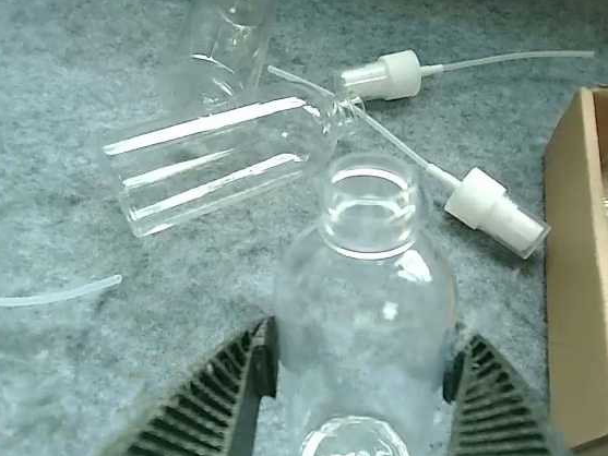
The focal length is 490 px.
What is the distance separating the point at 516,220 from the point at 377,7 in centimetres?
18.2

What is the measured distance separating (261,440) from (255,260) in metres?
0.072

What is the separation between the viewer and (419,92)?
0.900 ft

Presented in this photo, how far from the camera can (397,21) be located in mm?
309

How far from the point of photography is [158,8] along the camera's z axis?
0.301m

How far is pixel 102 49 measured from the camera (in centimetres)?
27.7

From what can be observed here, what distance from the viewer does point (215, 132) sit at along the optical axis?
0.201m

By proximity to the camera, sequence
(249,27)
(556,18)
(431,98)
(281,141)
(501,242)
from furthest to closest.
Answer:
(556,18) → (249,27) → (431,98) → (281,141) → (501,242)

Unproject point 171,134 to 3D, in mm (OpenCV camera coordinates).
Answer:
(-51, -36, 194)

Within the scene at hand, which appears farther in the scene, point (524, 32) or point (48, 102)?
point (524, 32)

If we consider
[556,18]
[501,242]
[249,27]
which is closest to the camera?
[501,242]

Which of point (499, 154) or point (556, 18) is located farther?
point (556, 18)

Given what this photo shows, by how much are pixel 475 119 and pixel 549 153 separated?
0.142 feet

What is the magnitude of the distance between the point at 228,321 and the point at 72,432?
6.3 cm

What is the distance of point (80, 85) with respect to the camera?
261mm

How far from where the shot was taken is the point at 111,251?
8.18 inches

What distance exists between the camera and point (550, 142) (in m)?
0.243

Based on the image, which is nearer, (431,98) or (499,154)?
(499,154)

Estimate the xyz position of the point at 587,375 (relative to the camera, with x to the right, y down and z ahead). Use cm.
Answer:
(9.4, 4.9, 15.8)

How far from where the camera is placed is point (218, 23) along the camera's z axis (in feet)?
0.971

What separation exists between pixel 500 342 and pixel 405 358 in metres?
0.100

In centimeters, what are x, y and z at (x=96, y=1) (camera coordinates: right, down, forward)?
(-12.2, -13.3, 30.1)

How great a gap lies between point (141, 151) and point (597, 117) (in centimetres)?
20.7
